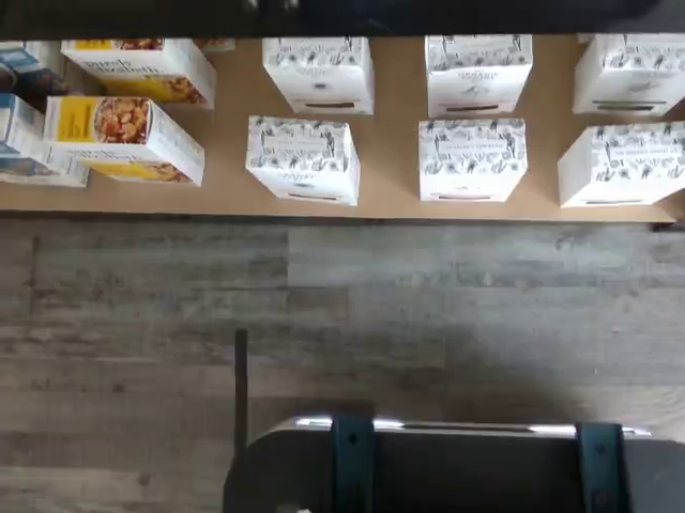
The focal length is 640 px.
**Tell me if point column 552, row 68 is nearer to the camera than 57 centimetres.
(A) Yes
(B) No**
(B) No

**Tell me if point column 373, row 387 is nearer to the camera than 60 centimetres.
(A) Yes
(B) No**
(B) No

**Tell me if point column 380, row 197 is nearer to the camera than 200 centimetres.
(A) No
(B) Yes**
(B) Yes

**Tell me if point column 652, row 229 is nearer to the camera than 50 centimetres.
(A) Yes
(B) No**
(B) No

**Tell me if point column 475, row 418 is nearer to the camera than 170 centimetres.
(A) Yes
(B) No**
(A) Yes

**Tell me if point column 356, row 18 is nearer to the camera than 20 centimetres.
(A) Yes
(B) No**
(B) No

